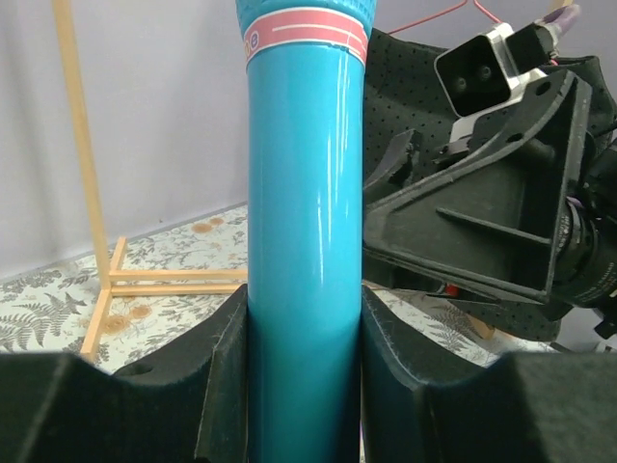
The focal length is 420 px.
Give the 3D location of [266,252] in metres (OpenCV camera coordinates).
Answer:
(-0.011, 0.005, 0.109)

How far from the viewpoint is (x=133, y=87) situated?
0.676m

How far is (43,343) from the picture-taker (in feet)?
1.799

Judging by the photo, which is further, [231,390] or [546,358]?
[231,390]

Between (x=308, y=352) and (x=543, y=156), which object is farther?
(x=543, y=156)

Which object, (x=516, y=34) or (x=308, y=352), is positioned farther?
(x=516, y=34)

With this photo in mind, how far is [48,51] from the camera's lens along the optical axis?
56.9 cm

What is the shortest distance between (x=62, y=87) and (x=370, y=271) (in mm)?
582

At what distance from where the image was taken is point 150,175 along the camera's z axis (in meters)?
0.770

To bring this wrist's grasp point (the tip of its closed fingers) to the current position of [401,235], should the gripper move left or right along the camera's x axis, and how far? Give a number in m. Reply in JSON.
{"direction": "right", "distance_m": 0.034}

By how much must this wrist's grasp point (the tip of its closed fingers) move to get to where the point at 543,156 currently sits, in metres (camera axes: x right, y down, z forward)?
(0.098, -0.051, 0.021)

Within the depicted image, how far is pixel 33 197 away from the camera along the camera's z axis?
63.8cm

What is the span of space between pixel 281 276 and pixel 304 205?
0.062 feet

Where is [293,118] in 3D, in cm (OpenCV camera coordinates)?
(-0.4, -2.9, 10.8)

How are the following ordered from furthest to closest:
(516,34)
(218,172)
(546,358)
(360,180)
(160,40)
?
(218,172) → (160,40) → (516,34) → (360,180) → (546,358)

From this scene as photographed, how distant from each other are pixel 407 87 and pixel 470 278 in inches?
19.78

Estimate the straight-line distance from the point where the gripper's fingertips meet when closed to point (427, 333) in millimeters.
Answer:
568

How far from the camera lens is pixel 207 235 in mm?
823

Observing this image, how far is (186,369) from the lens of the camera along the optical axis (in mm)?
71

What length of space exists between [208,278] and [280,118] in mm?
576

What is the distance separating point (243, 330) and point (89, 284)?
0.646m

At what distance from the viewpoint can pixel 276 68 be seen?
10.9 cm

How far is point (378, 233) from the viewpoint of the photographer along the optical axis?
0.145 metres

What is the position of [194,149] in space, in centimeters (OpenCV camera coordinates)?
(-22.3, -16.1, 81.4)

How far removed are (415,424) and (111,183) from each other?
760mm

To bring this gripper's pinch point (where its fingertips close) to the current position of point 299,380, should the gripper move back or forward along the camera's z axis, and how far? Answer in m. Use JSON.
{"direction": "back", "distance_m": 0.045}

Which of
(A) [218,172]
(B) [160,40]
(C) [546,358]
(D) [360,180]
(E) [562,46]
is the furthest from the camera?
(A) [218,172]
